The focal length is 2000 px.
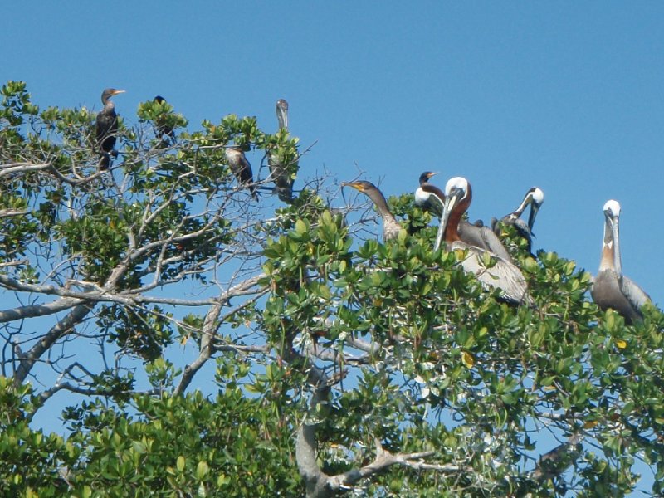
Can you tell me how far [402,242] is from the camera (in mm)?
10531

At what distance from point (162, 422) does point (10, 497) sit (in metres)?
0.97

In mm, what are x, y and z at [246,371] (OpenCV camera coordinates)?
(-544, 783, 12773)

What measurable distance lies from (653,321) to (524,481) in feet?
4.77

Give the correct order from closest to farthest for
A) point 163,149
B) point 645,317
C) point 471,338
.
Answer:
point 471,338 < point 645,317 < point 163,149

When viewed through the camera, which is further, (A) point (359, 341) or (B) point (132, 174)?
(B) point (132, 174)

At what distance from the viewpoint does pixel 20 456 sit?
1114 cm

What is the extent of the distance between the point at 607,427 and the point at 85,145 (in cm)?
883

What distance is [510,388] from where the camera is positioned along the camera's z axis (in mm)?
10172

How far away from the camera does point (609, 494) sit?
435 inches

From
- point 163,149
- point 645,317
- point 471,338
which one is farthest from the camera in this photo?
point 163,149

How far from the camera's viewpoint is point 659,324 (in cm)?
1191

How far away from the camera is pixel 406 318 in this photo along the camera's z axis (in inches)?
418

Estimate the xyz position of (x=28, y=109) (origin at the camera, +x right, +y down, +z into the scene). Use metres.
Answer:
(-2.81, -1.29, 18.47)

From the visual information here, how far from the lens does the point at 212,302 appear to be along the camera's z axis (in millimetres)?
14898

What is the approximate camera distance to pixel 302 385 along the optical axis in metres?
10.6

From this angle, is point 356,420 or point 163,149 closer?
point 356,420

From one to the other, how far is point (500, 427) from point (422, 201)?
10291 mm

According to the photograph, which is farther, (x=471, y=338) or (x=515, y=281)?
(x=515, y=281)

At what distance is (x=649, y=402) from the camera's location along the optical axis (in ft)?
34.8

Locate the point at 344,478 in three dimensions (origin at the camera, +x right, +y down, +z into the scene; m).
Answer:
(0.07, 1.24, 10.80)

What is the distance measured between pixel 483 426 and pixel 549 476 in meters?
0.85

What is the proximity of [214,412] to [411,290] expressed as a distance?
5.17 ft
